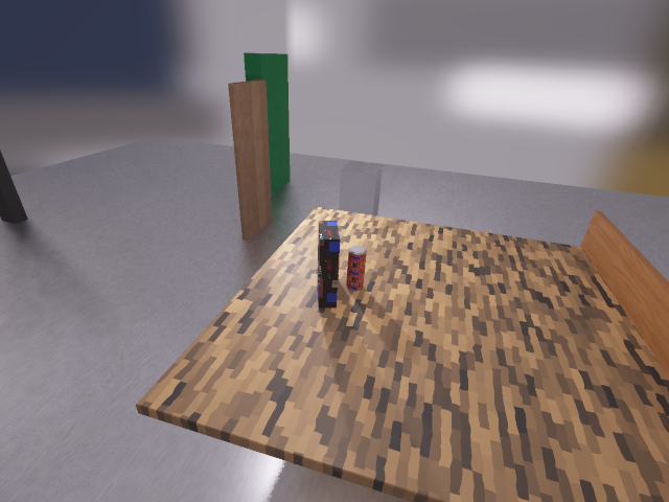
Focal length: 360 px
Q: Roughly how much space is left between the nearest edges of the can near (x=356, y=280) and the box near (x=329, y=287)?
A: 3.8 cm
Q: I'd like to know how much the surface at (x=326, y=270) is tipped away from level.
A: 90°
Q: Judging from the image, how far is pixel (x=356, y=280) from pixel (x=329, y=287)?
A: 12.2 cm
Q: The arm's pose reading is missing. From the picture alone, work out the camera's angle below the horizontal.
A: 29°
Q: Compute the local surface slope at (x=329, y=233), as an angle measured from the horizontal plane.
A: 1°
